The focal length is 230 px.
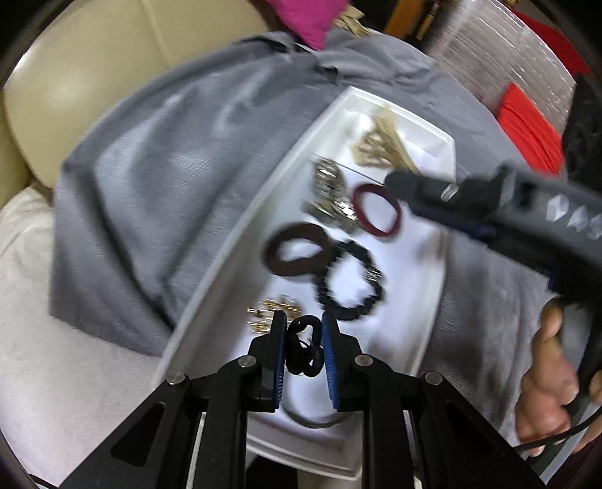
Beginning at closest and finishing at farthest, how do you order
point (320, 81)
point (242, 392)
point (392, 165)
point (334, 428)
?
1. point (242, 392)
2. point (334, 428)
3. point (392, 165)
4. point (320, 81)

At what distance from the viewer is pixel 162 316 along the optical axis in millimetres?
150

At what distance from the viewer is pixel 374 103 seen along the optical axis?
0.214 meters

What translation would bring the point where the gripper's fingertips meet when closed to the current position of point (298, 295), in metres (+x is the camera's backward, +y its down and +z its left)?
(-0.030, -0.009, 0.001)

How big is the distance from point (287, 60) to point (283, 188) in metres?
0.251

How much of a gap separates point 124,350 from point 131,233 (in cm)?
9.8

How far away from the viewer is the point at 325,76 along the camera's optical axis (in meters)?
0.298

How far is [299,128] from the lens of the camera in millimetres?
219

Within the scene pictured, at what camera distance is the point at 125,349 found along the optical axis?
13.8 cm

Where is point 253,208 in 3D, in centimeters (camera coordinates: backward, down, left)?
(-14.2, -3.2, 2.9)

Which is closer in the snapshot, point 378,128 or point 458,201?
point 458,201

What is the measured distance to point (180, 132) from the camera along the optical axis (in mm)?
194

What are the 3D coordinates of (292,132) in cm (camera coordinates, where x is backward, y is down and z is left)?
(-21.3, -13.0, 0.8)

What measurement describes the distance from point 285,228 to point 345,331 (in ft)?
0.285

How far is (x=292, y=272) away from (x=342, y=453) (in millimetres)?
141

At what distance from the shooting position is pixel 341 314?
155mm

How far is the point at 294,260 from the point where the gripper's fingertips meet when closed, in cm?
4.7

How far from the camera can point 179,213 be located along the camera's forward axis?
0.162 meters

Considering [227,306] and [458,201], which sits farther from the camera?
[227,306]

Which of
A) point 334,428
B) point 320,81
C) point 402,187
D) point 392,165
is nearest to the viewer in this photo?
point 402,187

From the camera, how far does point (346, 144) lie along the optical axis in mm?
215

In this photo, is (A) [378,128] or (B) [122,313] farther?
(A) [378,128]

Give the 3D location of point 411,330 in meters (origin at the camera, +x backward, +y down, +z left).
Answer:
(-0.144, 0.051, -0.078)

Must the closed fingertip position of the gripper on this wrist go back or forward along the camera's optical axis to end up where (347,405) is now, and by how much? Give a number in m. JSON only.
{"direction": "back", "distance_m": 0.065}

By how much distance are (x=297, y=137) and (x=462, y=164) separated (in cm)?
27.6

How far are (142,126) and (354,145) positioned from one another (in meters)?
0.235

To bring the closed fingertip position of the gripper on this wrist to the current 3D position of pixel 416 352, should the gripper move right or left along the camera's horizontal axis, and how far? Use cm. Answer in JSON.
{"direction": "right", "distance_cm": 7.2}
